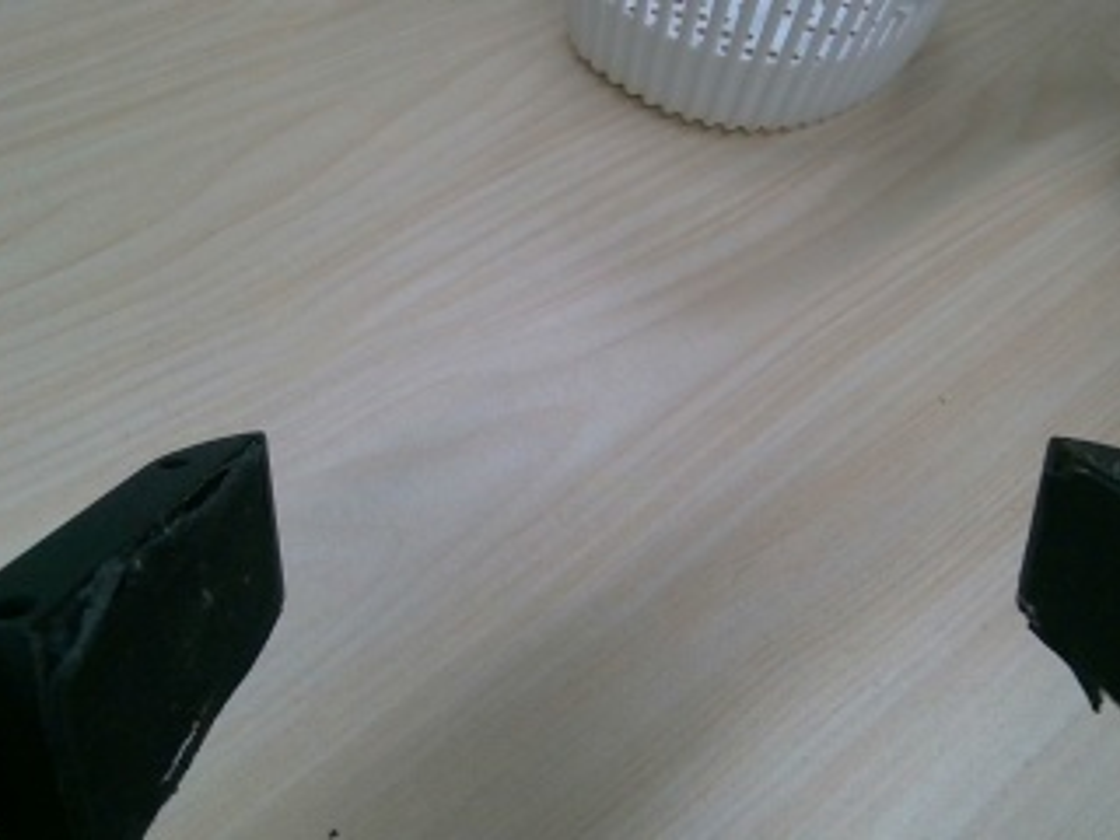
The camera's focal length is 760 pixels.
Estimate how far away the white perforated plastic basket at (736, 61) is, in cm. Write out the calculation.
Physical span ~ 10.3 cm
Edges: (593, 64), (901, 64)
Span in the image = 901 - 593 = 308 px
Depth = focal length * physical span / span in the image = 760 * 10.3 / 308 = 25.4 cm
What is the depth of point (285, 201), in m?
0.230
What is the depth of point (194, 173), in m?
0.231
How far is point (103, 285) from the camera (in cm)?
21.1
